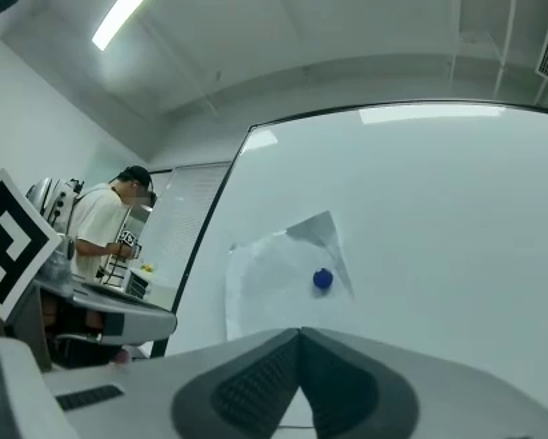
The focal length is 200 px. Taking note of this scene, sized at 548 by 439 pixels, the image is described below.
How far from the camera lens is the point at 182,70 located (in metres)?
2.05

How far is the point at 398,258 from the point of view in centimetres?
22.7

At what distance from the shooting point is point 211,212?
0.47 m

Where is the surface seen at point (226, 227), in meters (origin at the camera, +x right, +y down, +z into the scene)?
(-0.102, 0.017, 0.425)

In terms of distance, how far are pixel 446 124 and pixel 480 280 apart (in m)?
0.28

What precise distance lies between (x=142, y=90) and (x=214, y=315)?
3626 mm

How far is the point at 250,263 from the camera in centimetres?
34.4

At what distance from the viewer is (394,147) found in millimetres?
301

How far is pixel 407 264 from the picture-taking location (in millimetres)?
217

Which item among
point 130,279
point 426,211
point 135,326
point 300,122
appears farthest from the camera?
point 130,279

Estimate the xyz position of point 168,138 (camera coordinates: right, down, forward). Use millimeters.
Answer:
(-1778, -1358, 3105)

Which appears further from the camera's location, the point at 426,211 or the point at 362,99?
the point at 362,99

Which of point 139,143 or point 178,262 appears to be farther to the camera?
point 139,143

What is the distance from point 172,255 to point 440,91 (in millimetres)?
2948

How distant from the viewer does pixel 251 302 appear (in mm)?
308

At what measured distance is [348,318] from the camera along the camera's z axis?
0.23m

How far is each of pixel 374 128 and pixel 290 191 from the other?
0.21 m

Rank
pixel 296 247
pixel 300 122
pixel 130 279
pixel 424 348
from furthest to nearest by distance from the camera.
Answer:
1. pixel 130 279
2. pixel 300 122
3. pixel 296 247
4. pixel 424 348

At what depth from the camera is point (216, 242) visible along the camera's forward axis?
420 millimetres

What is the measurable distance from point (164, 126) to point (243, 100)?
1696 millimetres

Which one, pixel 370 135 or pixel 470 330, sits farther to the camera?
pixel 370 135

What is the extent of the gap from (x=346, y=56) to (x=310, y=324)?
7.125ft

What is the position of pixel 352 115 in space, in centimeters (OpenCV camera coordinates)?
(16.5, -22.7, 38.6)
